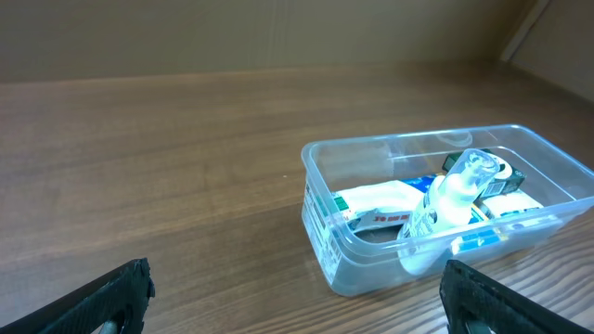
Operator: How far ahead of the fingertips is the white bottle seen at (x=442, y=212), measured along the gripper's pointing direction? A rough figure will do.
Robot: 15 cm.
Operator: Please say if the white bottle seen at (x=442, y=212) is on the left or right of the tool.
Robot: Right.
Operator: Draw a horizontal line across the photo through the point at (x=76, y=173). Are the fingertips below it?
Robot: Yes.
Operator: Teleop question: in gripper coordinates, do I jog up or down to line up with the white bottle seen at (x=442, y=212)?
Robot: Down.
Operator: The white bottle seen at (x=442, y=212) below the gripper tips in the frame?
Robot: No.
